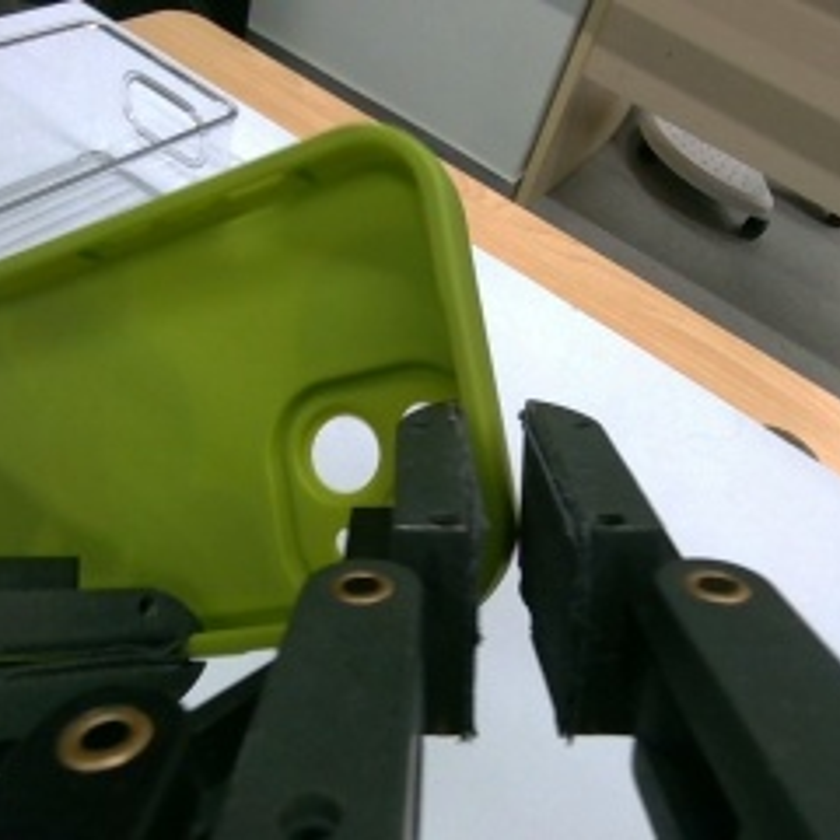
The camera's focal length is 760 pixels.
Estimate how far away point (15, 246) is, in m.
0.360
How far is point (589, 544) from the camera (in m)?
0.069
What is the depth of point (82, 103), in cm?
44.8
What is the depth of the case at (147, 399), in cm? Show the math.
Physical size ≈ 8.0 cm
Opposite edges: (100, 221), (215, 654)
Apparent size = √((215 - 100)² + (654 - 221)²) = 448 px
Distance from the camera = focal length × physical size / apparent size = 760 × 8.0 / 448 = 13.6 cm
